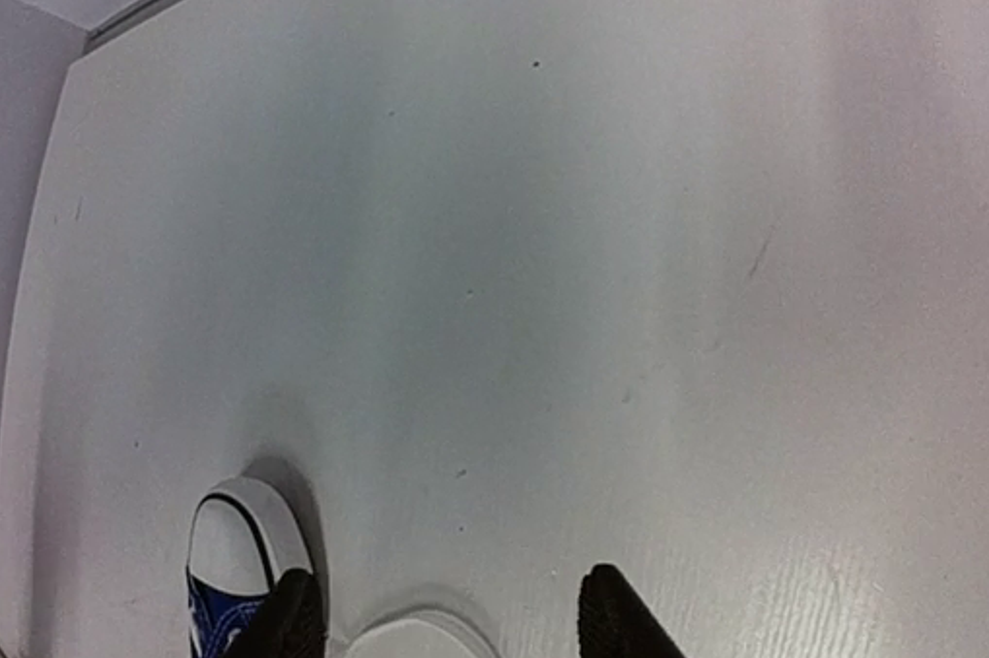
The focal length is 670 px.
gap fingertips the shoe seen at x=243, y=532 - 238 millimetres
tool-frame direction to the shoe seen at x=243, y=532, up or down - down
